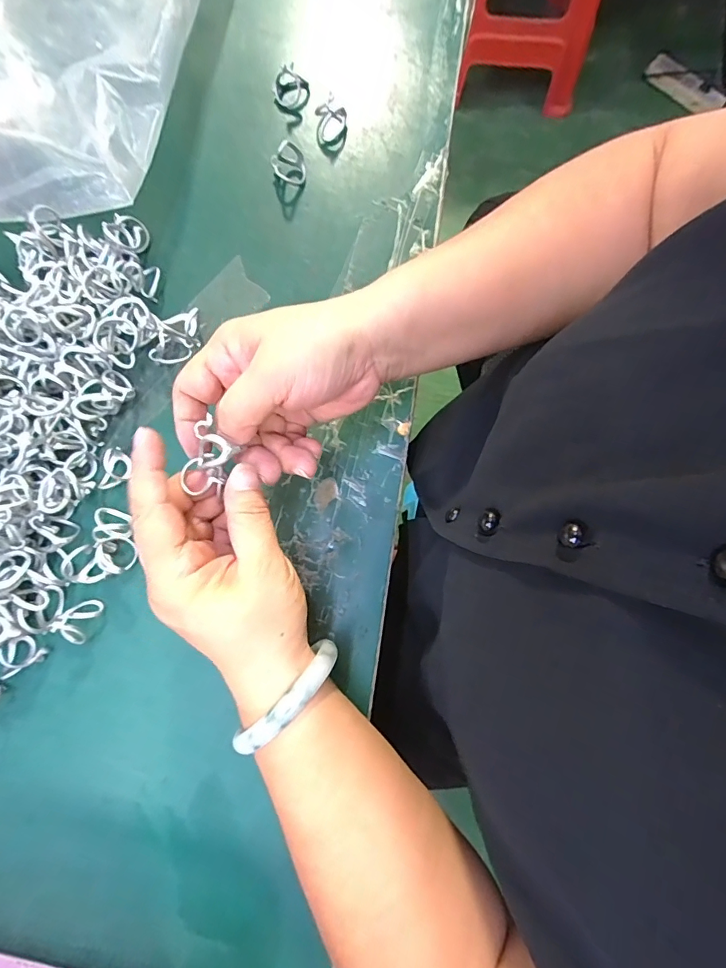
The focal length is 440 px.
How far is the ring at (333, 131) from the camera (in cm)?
34.2
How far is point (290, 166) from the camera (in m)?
0.318
